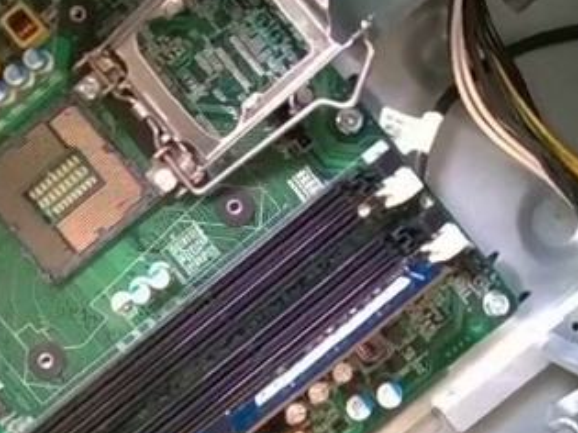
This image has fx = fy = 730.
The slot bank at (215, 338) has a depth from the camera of 216 mm.
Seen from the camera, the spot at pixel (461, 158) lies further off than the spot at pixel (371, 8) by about 51 mm.
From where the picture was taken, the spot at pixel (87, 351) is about 217 mm away.
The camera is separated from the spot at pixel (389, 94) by 235 mm.
